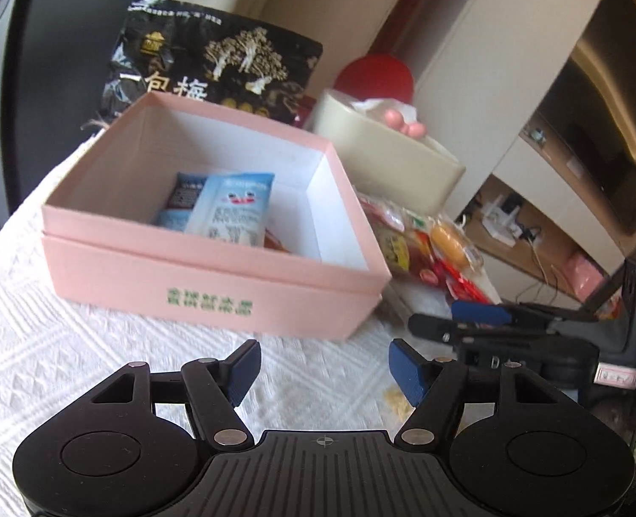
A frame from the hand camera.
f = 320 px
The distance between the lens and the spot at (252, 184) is 25.4 centimeters.
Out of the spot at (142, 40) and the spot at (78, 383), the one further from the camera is the spot at (142, 40).
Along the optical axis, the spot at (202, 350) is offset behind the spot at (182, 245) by 3.1 centimeters.
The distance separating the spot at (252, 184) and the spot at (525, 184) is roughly 128.1 centimeters.
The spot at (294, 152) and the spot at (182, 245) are 20.8 centimeters apart.
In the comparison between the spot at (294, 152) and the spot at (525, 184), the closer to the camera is the spot at (294, 152).
